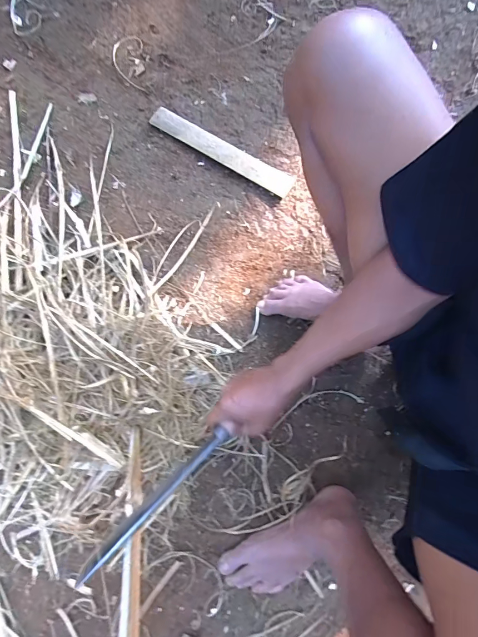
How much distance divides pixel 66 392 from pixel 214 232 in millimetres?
400

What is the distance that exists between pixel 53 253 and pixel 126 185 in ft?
0.67

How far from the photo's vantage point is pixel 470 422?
342mm

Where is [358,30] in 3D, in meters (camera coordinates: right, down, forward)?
(0.105, -0.253, 0.325)

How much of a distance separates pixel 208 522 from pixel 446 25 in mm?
1081

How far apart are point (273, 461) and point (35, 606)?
0.45 m

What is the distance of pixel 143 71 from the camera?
82.0cm

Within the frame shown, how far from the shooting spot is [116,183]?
0.77 metres

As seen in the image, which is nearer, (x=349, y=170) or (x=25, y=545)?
(x=349, y=170)

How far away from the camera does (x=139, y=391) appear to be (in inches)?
24.69

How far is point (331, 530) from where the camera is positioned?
514 millimetres

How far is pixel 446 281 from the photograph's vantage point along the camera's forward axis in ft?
1.11

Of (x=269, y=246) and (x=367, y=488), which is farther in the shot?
(x=269, y=246)

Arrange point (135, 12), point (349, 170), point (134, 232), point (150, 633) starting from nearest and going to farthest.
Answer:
point (349, 170) < point (150, 633) < point (134, 232) < point (135, 12)

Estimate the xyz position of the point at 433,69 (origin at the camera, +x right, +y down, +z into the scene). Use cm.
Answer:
(40.2, -51.4, 76.2)

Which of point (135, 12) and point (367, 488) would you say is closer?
point (367, 488)

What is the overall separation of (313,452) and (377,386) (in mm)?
167

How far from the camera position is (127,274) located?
0.70 metres

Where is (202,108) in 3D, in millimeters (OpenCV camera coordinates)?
(-80, -454, 798)

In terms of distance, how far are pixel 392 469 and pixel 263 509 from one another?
9.08 inches

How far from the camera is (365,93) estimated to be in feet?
1.14

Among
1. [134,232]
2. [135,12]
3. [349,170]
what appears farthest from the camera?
[135,12]

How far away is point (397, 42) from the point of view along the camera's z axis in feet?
1.12
